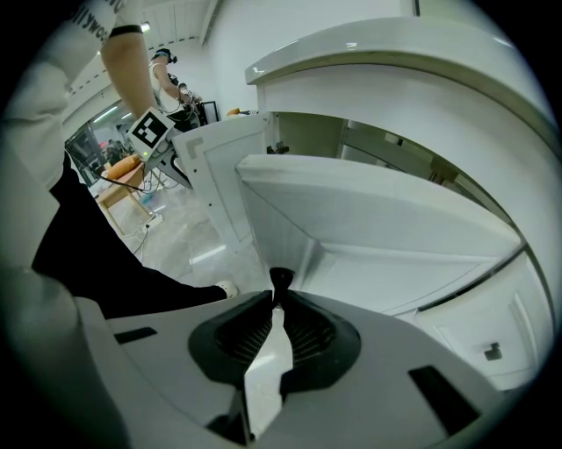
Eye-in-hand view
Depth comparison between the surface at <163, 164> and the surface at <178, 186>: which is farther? surface at <178, 186>
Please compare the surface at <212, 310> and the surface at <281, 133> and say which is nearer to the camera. surface at <212, 310>
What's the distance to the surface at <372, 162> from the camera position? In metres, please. 0.515
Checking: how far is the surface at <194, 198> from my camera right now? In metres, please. 1.232
